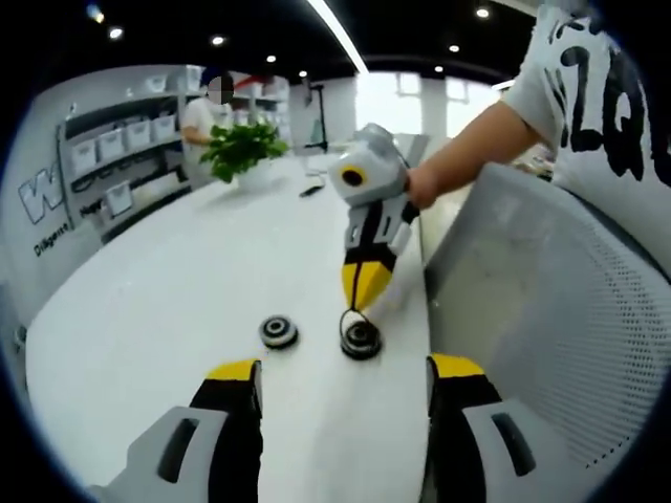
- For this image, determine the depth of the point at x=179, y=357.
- 0.20m
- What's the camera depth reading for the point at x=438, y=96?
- 3.45m
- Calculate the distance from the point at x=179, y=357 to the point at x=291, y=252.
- 0.27m
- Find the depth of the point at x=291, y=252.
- 0.40m
